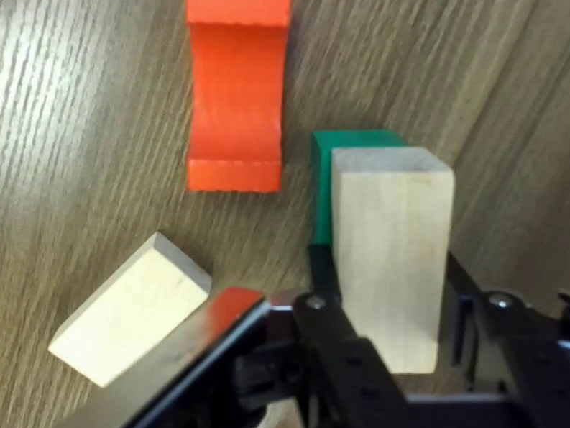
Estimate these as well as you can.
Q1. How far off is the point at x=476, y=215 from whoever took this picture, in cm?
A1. 20.7

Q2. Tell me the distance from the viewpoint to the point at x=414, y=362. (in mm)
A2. 159

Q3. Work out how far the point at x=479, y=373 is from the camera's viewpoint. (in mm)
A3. 124

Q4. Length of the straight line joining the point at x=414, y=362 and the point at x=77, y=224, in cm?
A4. 13.2

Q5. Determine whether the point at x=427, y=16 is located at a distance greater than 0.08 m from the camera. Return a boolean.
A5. true

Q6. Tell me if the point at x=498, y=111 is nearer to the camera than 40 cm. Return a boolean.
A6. true

